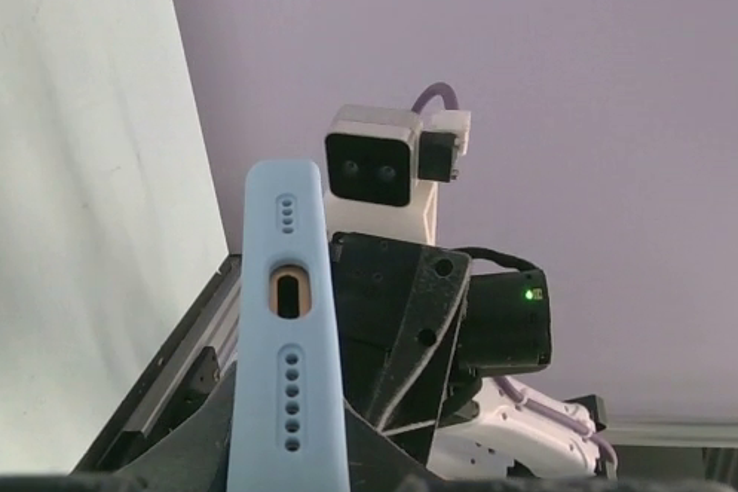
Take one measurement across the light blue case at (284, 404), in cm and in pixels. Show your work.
Physical size ~ 1.5 cm
Edge pixels: (235, 404), (342, 404)
Size in the image = 342 - 235 = 107 px
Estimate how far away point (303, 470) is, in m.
0.07
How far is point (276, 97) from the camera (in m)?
0.72
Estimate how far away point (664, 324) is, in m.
0.79
